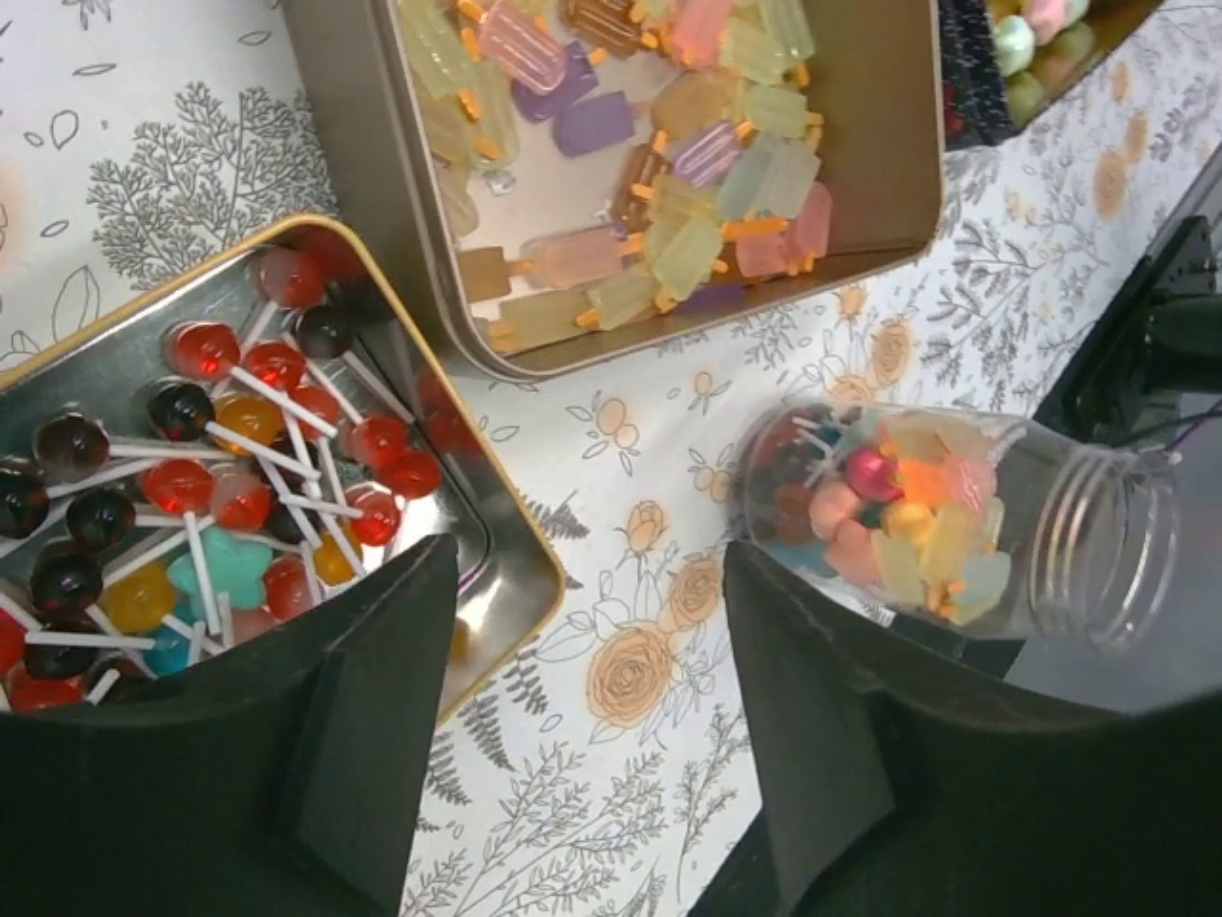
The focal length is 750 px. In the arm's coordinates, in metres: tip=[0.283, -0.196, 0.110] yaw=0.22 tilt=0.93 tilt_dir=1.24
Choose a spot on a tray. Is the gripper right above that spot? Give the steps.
Tray: at (510, 591)
Where the gripper would land: (436, 499)
Offset right in the picture ≈ 0.017 m
Offset up in the picture ≈ -0.027 m
Picture right, in the arm's axes = (cos(yaw), sin(yaw)) = (cos(0.22), sin(0.22)) = (0.976, 0.218)
Picture up, in the arm's axes = (-sin(yaw), cos(yaw)) = (-0.218, 0.976)
Move = offset right × picture right + offset up × picture up = 0.017 × (0.976, 0.218) + (-0.027) × (-0.218, 0.976) = (0.022, -0.023) m
Target = tip + move = (0.283, -0.196) + (0.022, -0.023) = (0.305, -0.219) m
Distance to move = √(0.022² + (-0.023)²) = 0.032 m
Lined up (within 0.02 m)? 0.032 ≥ 0.02, so no
